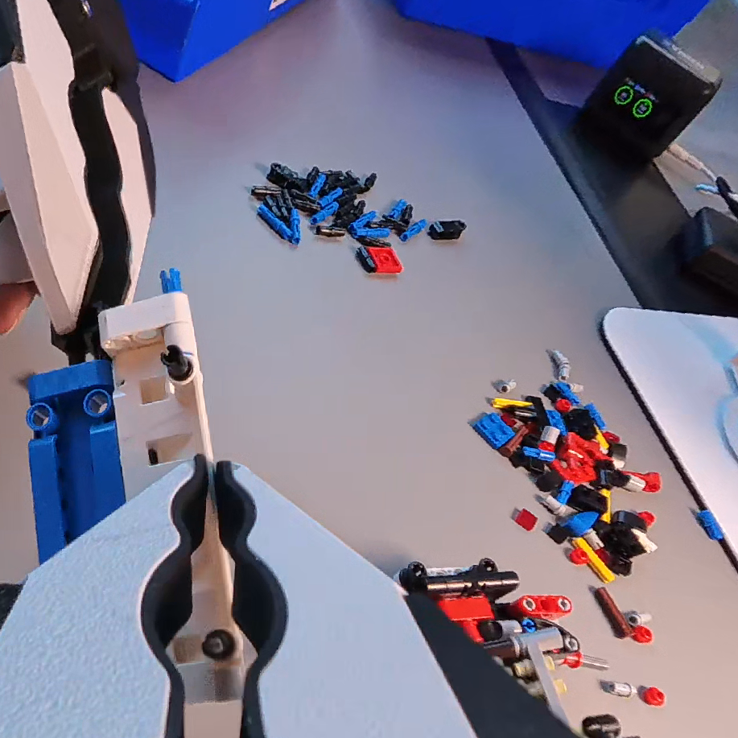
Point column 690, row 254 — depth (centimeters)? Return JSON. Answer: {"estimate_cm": 55.8}
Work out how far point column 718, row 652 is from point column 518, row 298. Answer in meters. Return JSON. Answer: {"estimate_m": 0.220}
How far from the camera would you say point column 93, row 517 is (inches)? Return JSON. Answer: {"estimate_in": 5.7}
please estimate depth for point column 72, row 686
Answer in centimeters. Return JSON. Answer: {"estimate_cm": 6.6}
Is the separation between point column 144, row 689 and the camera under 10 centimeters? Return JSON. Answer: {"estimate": true}
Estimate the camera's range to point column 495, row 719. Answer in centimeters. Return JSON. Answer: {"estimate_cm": 7.3}
